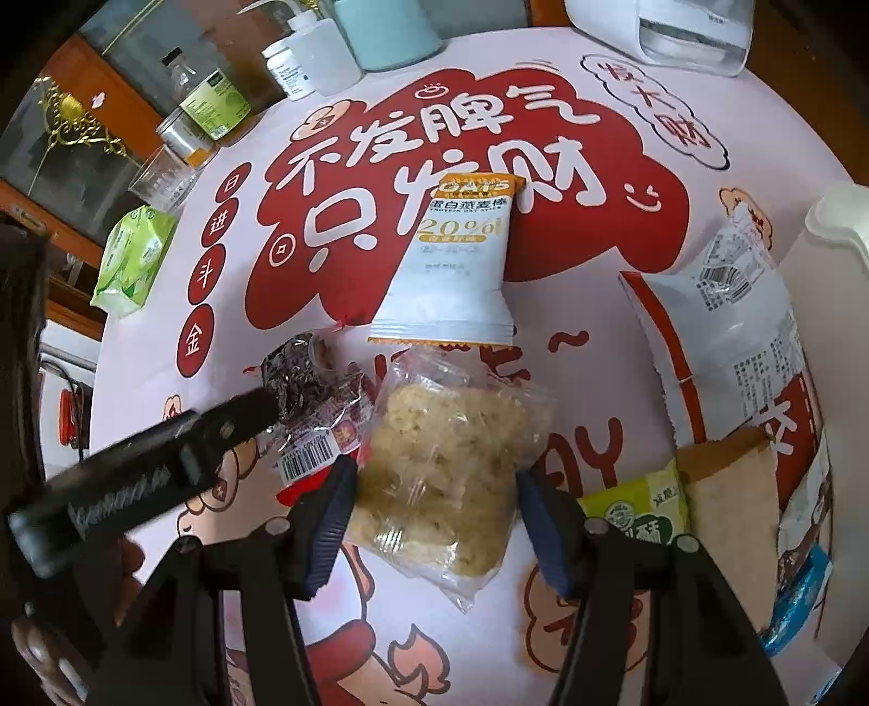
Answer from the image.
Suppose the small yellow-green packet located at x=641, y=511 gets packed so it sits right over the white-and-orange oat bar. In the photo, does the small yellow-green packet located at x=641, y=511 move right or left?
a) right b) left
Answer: b)
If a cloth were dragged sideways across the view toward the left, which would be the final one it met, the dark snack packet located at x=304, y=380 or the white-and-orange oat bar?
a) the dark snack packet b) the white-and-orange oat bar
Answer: a)
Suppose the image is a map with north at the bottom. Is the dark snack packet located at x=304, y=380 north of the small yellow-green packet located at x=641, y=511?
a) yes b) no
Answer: b)
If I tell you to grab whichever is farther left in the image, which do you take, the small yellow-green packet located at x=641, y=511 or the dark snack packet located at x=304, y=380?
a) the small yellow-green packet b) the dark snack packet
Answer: b)
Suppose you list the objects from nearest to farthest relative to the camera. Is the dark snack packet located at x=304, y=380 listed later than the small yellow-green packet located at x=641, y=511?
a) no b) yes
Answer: b)
